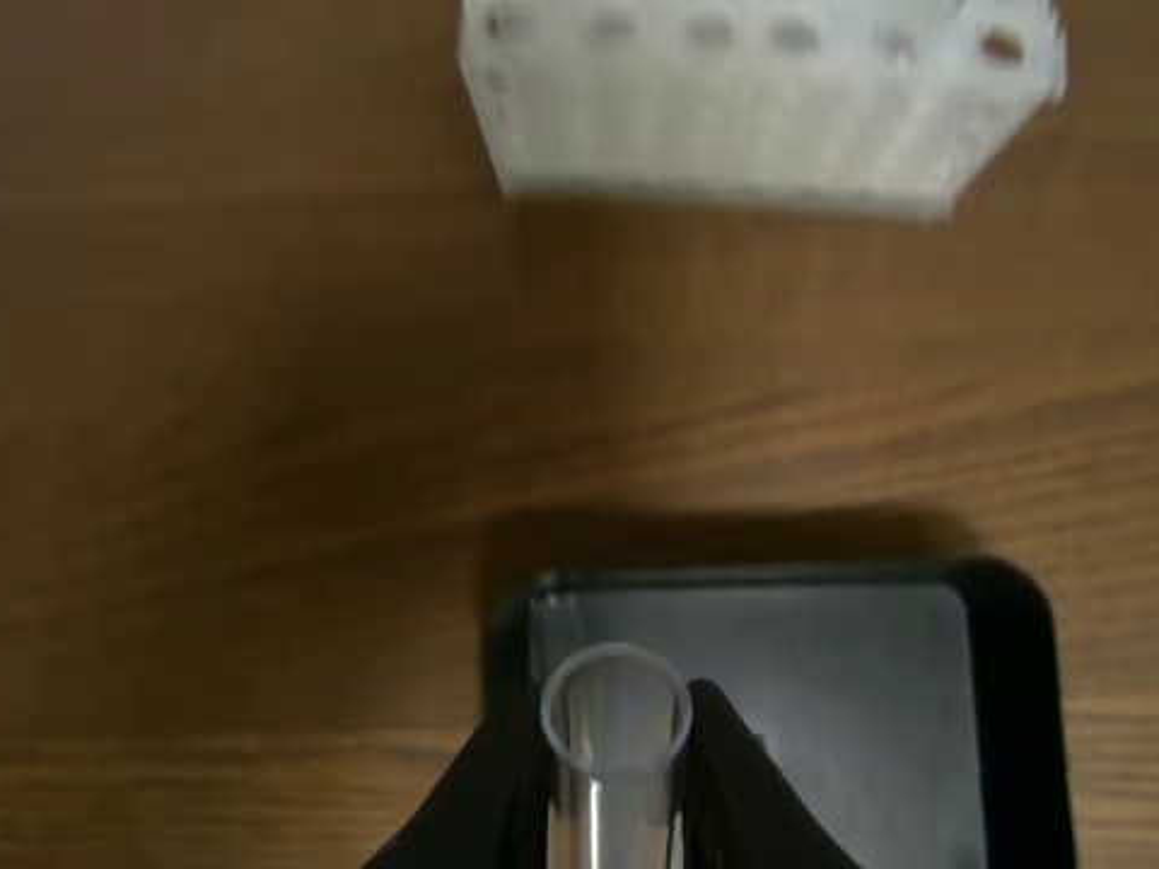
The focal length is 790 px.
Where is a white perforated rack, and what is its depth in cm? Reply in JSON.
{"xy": [812, 105], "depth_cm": 25.3}
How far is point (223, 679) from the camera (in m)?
0.292
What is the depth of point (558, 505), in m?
0.302
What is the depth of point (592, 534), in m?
0.300
